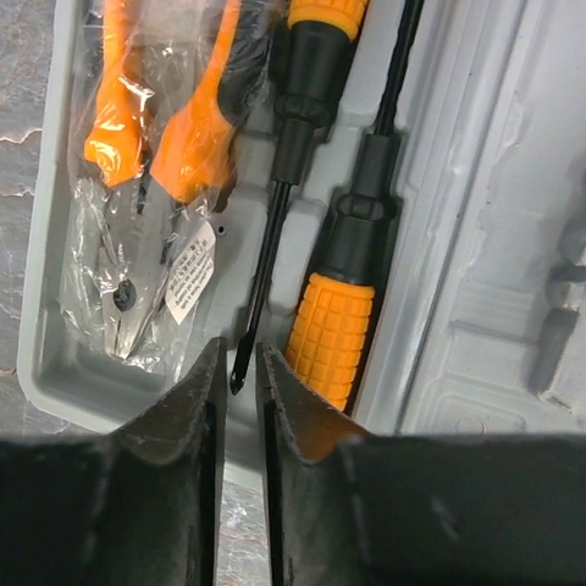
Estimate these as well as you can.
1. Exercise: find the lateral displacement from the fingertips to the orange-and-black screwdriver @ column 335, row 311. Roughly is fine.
3 centimeters to the right
